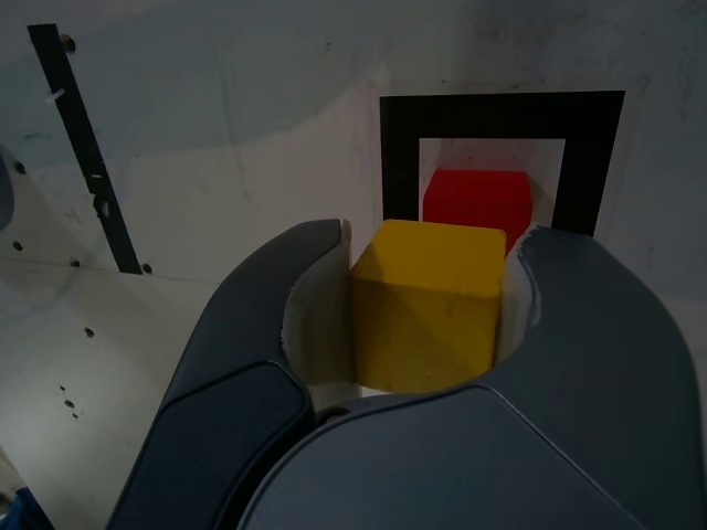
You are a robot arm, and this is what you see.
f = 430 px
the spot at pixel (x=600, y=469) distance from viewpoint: 2 inches
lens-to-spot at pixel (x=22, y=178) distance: 11 inches
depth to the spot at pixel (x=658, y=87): 6 inches
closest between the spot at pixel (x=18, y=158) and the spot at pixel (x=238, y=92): the spot at pixel (x=238, y=92)
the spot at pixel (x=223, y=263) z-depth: 11 inches
